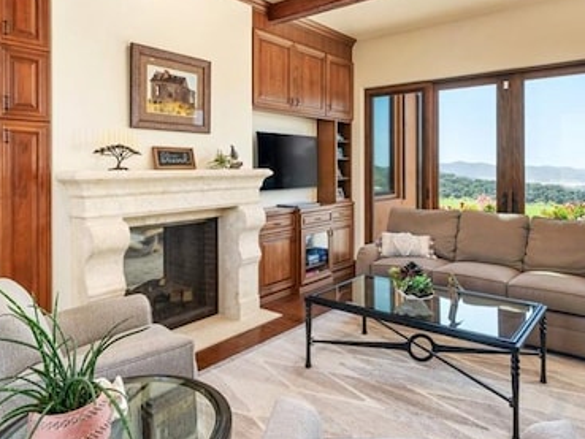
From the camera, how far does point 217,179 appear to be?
12.5ft

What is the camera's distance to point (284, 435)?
3.93 feet

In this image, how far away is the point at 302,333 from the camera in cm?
365

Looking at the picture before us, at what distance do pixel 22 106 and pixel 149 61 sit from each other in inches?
37.7

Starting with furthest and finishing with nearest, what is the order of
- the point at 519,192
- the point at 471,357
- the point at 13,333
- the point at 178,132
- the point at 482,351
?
1. the point at 519,192
2. the point at 178,132
3. the point at 471,357
4. the point at 482,351
5. the point at 13,333

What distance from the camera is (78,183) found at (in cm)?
294

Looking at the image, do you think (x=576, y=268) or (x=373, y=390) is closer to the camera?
(x=373, y=390)

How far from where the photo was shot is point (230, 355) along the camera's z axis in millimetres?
3303

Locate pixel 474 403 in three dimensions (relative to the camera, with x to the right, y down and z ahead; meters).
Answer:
(1.03, 1.02, 2.48)

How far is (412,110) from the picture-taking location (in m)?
5.35

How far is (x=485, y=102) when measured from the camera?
4.55 meters

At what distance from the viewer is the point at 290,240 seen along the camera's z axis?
189 inches

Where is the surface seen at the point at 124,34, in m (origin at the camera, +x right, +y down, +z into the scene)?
(-1.21, -1.36, 3.26)

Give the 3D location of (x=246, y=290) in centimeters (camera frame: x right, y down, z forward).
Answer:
(-40, 63, 414)

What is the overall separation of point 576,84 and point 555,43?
446mm

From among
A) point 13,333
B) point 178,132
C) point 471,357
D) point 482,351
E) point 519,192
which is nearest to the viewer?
point 13,333

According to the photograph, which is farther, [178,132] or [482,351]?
[178,132]

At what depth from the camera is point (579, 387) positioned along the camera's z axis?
8.52 feet

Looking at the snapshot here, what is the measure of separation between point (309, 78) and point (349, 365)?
10.5ft

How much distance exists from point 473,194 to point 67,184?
3888 mm

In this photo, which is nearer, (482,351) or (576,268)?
(482,351)

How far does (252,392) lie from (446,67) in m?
3.87

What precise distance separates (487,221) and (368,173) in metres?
1.83
